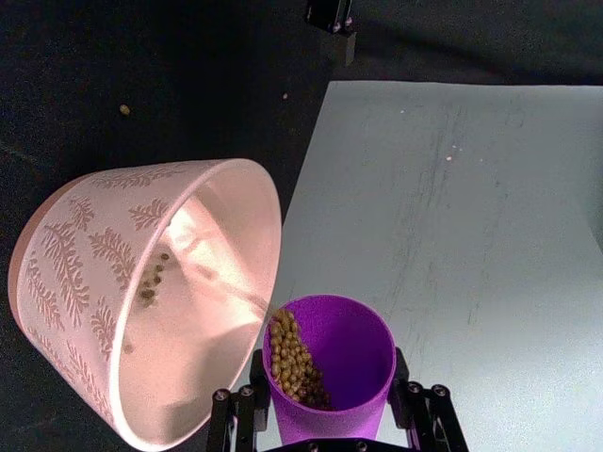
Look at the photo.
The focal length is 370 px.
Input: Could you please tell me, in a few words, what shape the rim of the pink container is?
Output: Round, like a circle
Input: If I'm looking through this camera, how far away is the point at x=31, y=233? No need to be exact.
Output: 153mm
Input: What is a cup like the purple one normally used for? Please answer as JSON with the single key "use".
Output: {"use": "holding drinks or other contents"}
Input: Give me the depth of the bowl at x=78, y=251. No need to be exact.
Output: 133mm
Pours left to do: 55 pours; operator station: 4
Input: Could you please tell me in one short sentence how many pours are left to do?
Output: There are 55 pours left to do.
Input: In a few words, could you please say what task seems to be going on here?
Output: Pouring small beans or grains into the pink container
